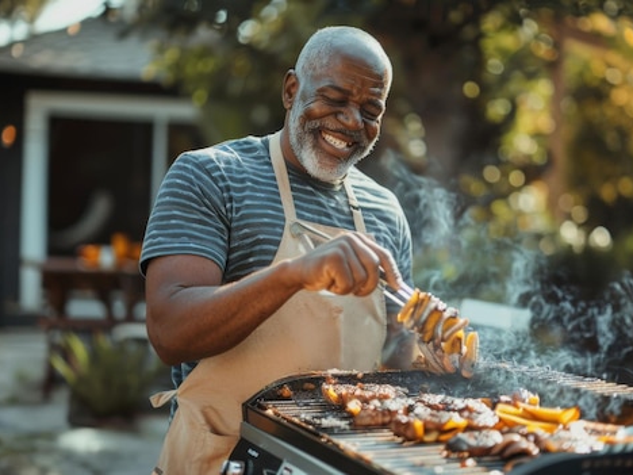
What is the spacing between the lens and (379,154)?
7.01 meters

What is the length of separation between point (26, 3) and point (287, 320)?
837 cm

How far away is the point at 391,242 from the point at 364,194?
164mm

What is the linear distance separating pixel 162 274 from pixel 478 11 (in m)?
3.22

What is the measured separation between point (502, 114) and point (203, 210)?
824 cm

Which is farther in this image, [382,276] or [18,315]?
[18,315]

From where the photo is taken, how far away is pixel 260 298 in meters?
2.20

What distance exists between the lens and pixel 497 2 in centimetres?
471

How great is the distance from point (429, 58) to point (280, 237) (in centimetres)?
434

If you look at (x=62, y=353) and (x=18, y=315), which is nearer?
(x=62, y=353)

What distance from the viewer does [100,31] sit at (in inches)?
520

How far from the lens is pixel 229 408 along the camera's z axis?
2481 mm

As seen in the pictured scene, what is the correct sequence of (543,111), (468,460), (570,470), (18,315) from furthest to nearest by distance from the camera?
(543,111) > (18,315) > (468,460) > (570,470)

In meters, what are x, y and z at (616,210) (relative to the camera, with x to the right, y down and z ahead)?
(5.14, -0.46, 16.64)

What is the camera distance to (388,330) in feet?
9.92

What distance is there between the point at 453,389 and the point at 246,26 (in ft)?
15.6

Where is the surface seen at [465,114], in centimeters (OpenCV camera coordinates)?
(108, -89, 706)

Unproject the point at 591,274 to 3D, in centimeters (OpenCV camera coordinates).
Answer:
(192, 25, 677)

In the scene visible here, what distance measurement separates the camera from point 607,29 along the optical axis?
9.16 metres

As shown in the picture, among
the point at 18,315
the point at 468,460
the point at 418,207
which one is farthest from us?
the point at 18,315

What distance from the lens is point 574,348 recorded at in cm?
387

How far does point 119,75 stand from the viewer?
38.8 feet

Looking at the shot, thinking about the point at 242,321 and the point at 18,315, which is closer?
the point at 242,321
